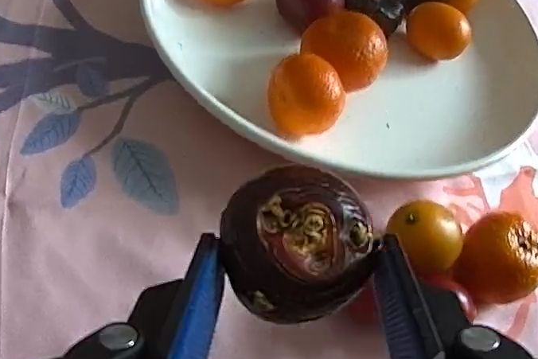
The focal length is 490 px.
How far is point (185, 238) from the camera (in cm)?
20.7
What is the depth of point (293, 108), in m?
0.223
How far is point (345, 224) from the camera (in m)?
0.117
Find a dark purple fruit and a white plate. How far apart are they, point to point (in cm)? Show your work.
Dark purple fruit: pixel (294, 228), depth ~ 11.5 cm
White plate: pixel (426, 120), depth ~ 27.0 cm
Difference in the image plane ~ 7.8 cm
Depth difference = 27.0 - 11.5 = 15.5 cm
Total distance = sqrt(difference in the image plane**2 + depth difference**2) = sqrt(7.8**2 + 15.5**2) = 17.4 cm
